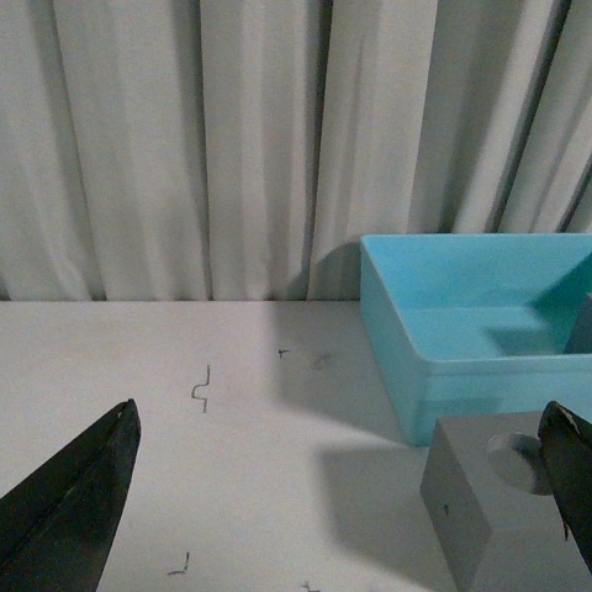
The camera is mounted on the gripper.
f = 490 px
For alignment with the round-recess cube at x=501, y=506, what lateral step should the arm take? About 0.117 m right.
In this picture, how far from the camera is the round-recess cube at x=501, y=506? About 0.284 m.
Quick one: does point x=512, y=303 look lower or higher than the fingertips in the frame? In the frame, point x=512, y=303 appears higher than the fingertips.
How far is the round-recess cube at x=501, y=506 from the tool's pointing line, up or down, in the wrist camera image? Target offset 0.175 m down.
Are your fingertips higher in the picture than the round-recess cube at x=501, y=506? Yes.
